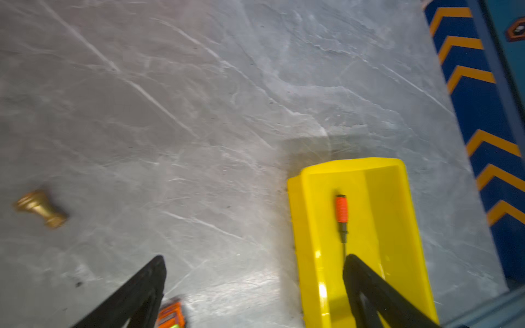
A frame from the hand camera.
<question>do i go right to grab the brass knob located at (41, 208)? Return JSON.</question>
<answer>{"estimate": false}</answer>
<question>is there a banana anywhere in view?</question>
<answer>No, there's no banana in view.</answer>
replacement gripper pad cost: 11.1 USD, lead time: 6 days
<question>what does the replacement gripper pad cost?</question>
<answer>11.1 USD</answer>
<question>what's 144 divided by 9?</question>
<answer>It's 16.</answer>
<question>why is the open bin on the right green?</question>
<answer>It's yellow, not green.</answer>
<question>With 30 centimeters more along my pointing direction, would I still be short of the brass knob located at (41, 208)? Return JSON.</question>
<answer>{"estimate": false}</answer>
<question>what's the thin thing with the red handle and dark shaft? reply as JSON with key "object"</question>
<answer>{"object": "screwdriver"}</answer>
